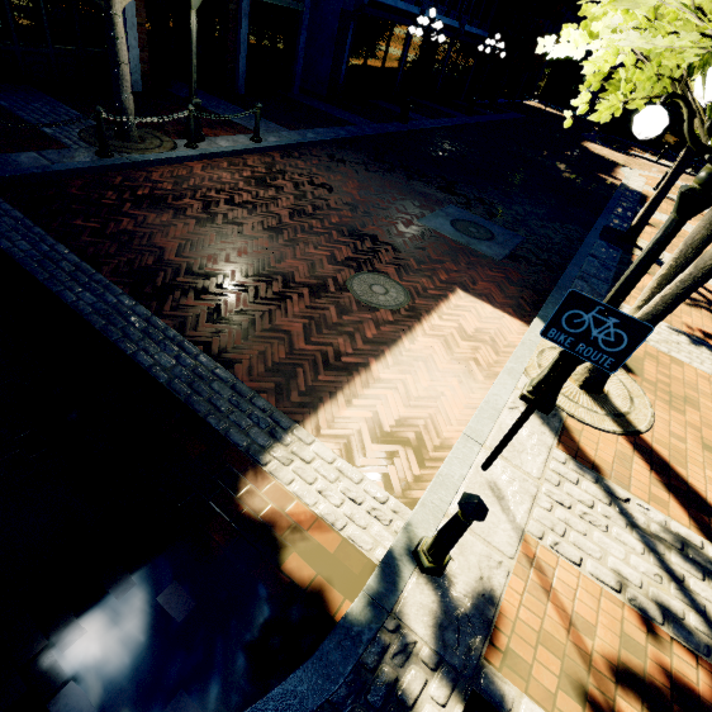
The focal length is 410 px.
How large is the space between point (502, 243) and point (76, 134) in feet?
30.4

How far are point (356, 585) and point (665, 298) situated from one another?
4.33m

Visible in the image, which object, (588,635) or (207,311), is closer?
(588,635)

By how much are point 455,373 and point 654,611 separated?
292 centimetres

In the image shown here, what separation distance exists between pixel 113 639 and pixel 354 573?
5.42 ft

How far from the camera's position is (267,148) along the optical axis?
1029 cm

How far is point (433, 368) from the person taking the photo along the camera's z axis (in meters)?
5.36

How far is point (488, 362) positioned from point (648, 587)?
9.59 ft

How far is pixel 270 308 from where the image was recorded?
5452 mm

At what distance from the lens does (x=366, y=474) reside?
3.90 m

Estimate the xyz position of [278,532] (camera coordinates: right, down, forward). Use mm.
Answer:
(-634, 1421, 3267)

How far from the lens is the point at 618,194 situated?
51.7ft

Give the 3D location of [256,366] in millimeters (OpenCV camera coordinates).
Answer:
(-1141, 119, 4578)

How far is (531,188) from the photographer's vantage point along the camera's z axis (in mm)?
13981

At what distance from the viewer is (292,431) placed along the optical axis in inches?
159

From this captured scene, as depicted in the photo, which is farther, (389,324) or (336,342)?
(389,324)

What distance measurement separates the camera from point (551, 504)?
4.00 m

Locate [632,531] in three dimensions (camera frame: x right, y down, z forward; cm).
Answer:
(264, 167, 401)

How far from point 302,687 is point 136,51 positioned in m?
14.4

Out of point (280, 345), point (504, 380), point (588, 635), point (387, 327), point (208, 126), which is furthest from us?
point (208, 126)

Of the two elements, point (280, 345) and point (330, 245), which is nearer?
point (280, 345)

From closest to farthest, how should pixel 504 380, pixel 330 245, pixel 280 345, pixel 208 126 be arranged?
pixel 280 345
pixel 504 380
pixel 330 245
pixel 208 126

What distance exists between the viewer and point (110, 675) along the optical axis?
7.86 ft
